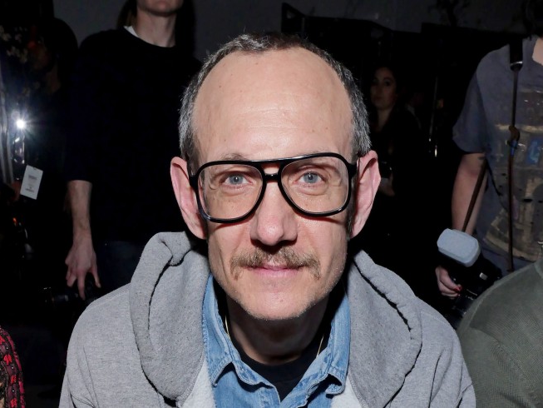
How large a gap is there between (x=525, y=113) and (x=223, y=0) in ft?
9.00

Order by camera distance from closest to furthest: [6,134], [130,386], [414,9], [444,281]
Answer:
[130,386] < [444,281] < [6,134] < [414,9]

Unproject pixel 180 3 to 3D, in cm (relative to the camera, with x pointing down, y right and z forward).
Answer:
(-86, -39, 260)

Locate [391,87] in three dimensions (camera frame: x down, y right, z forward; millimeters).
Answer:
(-817, 843, 4281)

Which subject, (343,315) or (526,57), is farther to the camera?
(526,57)

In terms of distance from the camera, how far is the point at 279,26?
451 centimetres

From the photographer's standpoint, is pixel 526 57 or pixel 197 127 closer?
pixel 197 127

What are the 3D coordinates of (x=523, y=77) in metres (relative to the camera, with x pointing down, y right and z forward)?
(-0.44, 0.88, 2.14)

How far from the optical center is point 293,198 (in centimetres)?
126

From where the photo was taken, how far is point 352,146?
137 centimetres

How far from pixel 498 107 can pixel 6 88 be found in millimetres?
3216

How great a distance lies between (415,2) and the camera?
15.7ft

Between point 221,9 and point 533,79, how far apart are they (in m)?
2.69

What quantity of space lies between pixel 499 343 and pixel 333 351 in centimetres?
37

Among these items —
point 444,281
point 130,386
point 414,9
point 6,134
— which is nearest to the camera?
point 130,386

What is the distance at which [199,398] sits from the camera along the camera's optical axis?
4.47 ft

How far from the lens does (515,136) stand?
2.11m

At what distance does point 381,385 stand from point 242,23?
3.53m

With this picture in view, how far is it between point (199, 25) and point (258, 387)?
326cm

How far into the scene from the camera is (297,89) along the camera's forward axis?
130 centimetres

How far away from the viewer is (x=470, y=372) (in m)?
1.41

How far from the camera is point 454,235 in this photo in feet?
5.57

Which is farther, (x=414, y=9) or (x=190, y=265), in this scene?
(x=414, y=9)
